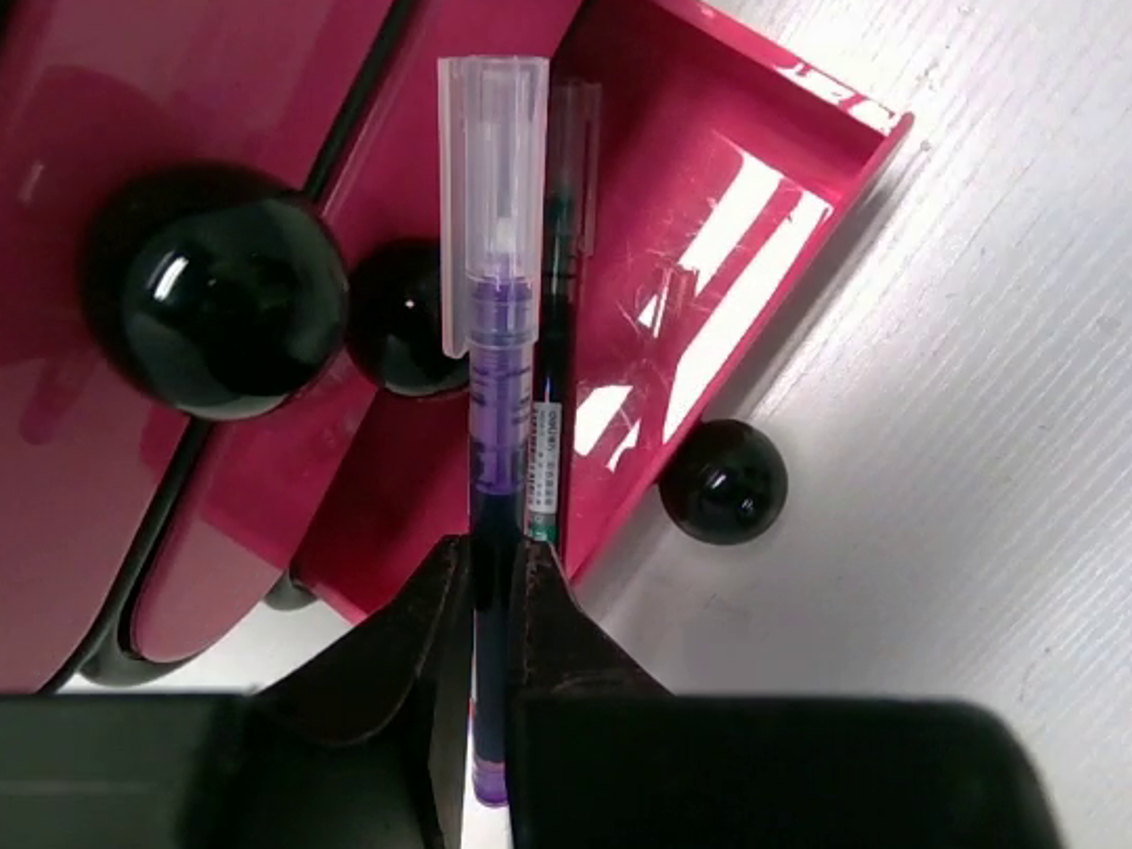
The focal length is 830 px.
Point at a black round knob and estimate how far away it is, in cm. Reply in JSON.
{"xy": [214, 286], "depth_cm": 9.1}
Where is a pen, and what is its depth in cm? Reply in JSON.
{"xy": [493, 97], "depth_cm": 11.3}
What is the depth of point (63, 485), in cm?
11.4
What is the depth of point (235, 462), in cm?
14.9
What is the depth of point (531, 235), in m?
0.12
